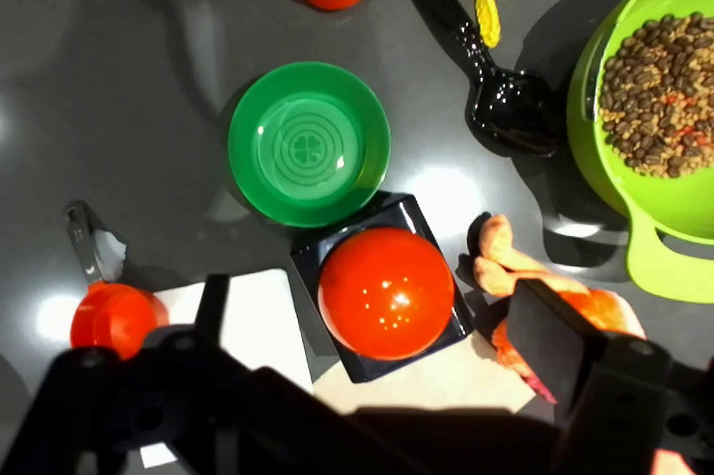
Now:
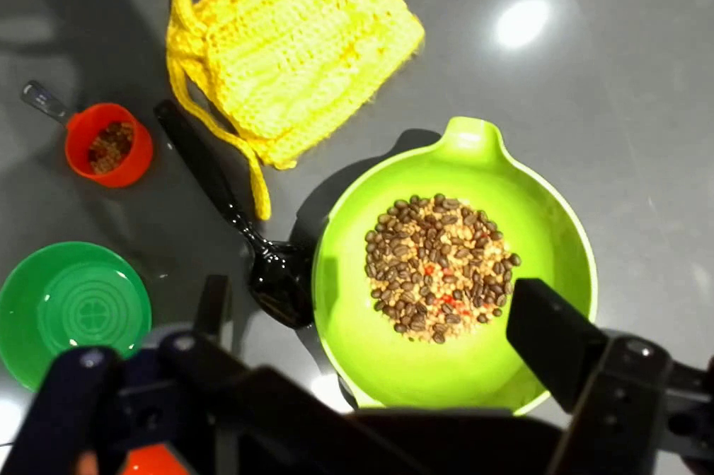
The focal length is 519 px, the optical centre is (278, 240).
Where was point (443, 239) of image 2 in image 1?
[692, 64]
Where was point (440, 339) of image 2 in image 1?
[675, 173]
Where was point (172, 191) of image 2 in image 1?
[389, 17]
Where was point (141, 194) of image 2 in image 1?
[357, 21]
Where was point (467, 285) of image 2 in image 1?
[711, 116]
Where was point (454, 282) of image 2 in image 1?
[697, 112]
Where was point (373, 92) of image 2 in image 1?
out of view
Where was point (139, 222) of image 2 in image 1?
[354, 51]
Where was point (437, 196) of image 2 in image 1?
[694, 15]
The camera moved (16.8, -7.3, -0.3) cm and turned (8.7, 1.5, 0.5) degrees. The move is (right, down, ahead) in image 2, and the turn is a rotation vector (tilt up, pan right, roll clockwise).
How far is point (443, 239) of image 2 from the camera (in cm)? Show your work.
Match in image 1: (692, 64)
Lens distortion: small
With the camera's turn undone = (692, 64) rotated by (-8.7, -1.5, -0.5) degrees = (654, 147)
Disparity in x = 654 - 443 = 211 px
Pixels from centre = 654 - 278 = 376 px
Depth = (focal length · move right - pixels from centre · move ahead) / disparity = (519 · 16.8 - 376 · (-0.3)) / 211 = (8719.2 - (-112.8)) / 211 = 8832 / 211 = 41.9 cm
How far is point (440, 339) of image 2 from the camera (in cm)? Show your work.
Match in image 1: (675, 173)
Lens distortion: small
With the camera's turn undone = (675, 173) rotated by (-8.7, -1.5, -0.5) degrees = (650, 249)
Disparity in x = 650 - 440 = 210 px
Pixels from centre = 650 - 278 = 372 px
Depth = (focal length · move right - pixels from centre · move ahead) / disparity = (519 · 16.8 - 372 · (-0.3)) / 210 = (8719.2 - (-111.6)) / 210 = 8830.8 / 210 = 42.1 cm
